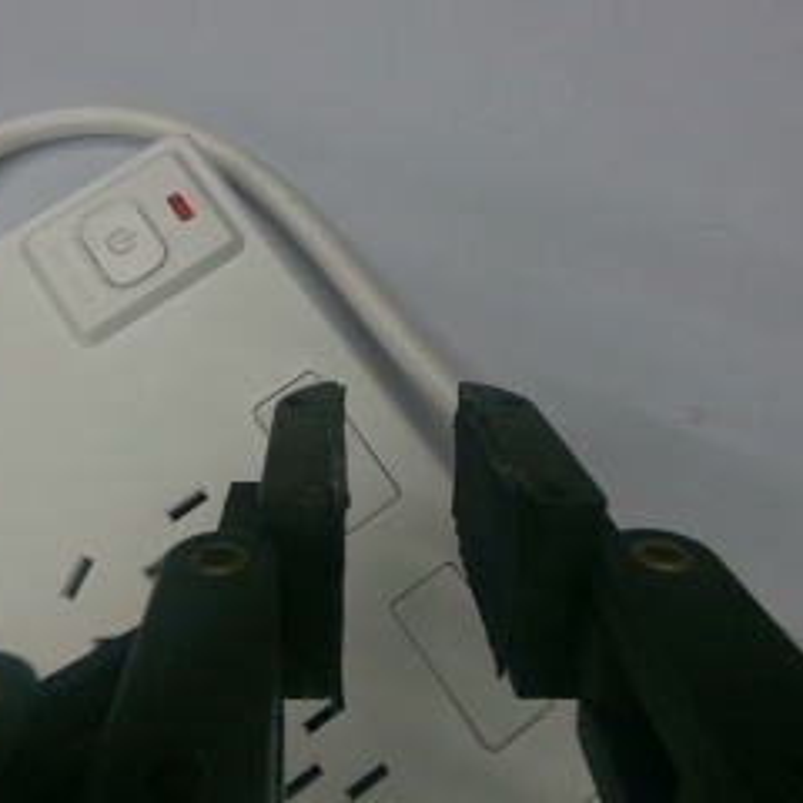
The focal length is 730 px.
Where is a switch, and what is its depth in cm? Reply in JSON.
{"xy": [118, 252], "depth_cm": 14.5}
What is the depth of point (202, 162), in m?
0.153
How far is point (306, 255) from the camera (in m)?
0.173
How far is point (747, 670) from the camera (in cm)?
5.7
